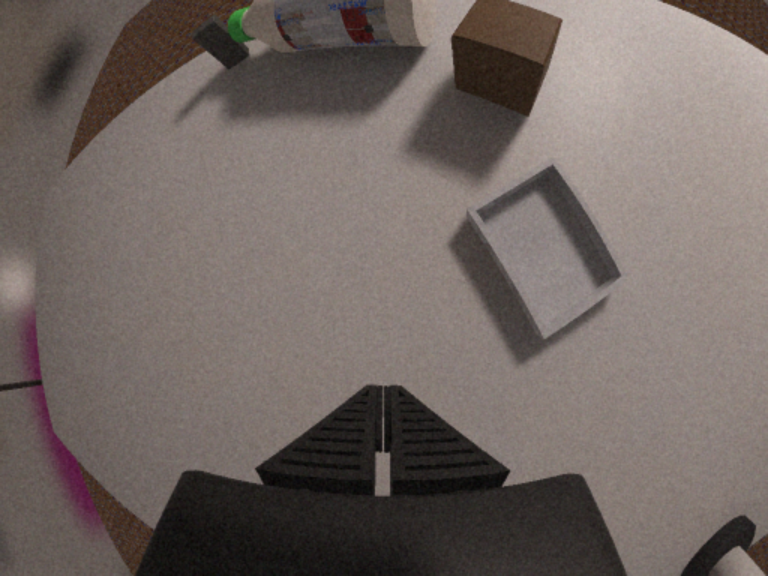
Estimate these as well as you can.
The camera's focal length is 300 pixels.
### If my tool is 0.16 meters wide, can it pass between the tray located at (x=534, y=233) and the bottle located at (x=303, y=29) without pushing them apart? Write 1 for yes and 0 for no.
0

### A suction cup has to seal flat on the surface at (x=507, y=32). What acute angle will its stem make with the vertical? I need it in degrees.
0

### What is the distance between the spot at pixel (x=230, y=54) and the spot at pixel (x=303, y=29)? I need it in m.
0.10

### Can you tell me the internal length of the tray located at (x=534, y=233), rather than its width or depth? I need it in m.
0.06

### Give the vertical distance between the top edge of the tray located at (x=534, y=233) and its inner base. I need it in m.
0.01

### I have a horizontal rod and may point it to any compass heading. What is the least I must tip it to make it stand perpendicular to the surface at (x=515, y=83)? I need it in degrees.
0

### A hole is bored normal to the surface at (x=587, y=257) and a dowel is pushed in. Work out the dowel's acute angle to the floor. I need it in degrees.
90

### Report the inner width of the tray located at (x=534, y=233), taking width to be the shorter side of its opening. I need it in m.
0.05

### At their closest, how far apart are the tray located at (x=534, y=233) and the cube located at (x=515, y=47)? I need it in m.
0.03

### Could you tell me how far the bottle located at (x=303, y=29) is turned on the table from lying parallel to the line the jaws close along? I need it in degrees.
14

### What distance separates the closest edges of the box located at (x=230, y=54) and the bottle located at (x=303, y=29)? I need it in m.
0.01

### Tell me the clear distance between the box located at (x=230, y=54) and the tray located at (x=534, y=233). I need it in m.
0.23

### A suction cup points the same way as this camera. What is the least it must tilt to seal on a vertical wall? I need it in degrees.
76

